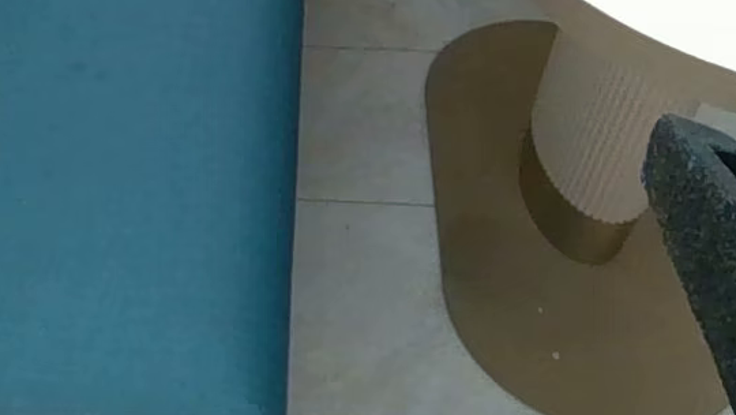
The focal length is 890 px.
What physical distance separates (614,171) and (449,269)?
23.8 centimetres

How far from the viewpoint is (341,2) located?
1473 mm

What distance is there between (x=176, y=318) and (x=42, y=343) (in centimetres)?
9.0

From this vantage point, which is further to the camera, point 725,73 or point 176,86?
point 176,86

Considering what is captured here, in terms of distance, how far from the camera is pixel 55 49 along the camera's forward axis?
2.416 feet

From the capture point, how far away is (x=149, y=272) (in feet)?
2.000

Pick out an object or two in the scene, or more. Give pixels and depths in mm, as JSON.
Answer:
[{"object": "pedestal", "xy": [593, 141], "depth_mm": 1051}]

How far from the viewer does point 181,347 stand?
581mm

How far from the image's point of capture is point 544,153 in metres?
1.158

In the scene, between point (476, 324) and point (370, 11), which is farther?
point (370, 11)

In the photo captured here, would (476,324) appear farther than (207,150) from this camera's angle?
Yes

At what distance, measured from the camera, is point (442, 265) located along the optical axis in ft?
3.842

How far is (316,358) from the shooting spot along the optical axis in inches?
42.31

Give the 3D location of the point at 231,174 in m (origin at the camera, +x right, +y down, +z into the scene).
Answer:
(-0.108, -0.026, 0.677)

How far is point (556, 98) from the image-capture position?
43.15 inches

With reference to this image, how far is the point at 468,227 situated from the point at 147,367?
702 mm

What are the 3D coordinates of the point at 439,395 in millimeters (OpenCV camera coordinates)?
(78, 218, 1066)

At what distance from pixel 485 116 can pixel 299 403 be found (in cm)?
53.3
